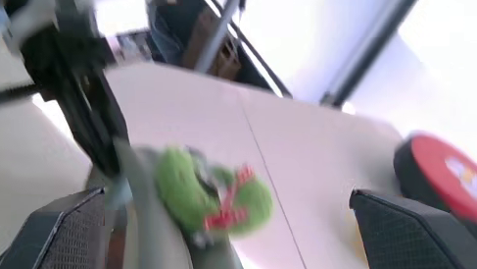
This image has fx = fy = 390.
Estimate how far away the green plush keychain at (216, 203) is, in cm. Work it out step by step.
True size: about 6.0 cm
Edge pixels: (156, 185), (268, 219)
Size in the image = sqrt((268 - 156)^2 + (219 - 185)^2) = 117 px
Depth = focal length * true size / size in the image = 390 * 6.0 / 117 = 20.0 cm
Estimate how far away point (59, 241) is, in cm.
7.1
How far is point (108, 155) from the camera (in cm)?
24.5
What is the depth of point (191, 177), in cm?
20.0
